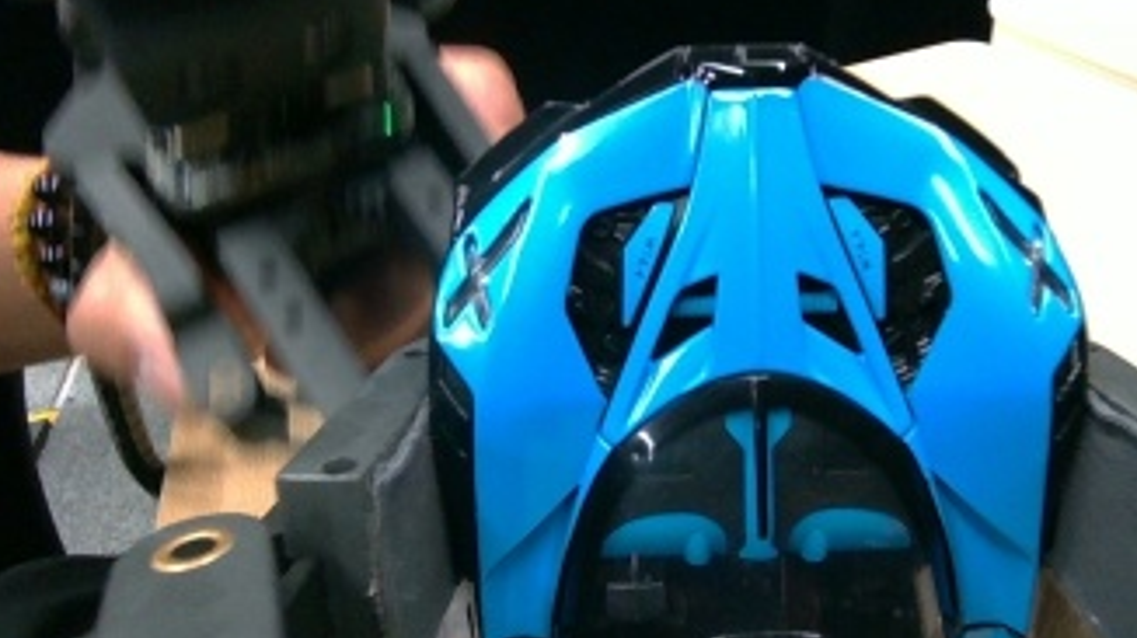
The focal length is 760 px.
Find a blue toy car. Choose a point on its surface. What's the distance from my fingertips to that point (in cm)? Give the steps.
Where the fingertips would meet: at (735, 361), depth ≈ 11.2 cm
Blue toy car: at (762, 346), depth ≈ 7.0 cm
Ahead = object depth - fingertip depth = 7.0 - 11.2 = -4.2 cm
Right of the fingertips ≈ -0.1 cm
Down from the fingertips ≈ -0.4 cm
Straight-line distance = √(ahead² + right² + down²) = √((-4.2)² + (-0.1)² + (-0.4)²) = 4.2 cm
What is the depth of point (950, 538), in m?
0.074
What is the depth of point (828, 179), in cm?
7.1
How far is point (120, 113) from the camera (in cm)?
13.9
